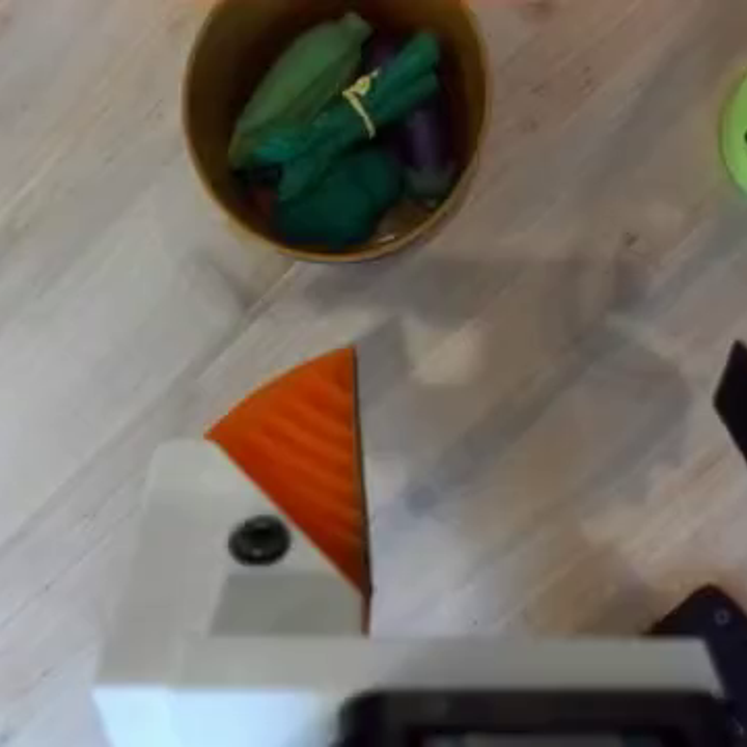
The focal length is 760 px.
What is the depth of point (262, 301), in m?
0.432
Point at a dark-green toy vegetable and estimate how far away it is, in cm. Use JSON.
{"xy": [312, 71], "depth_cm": 35.9}
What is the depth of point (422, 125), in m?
0.368
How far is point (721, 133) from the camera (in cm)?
39.8
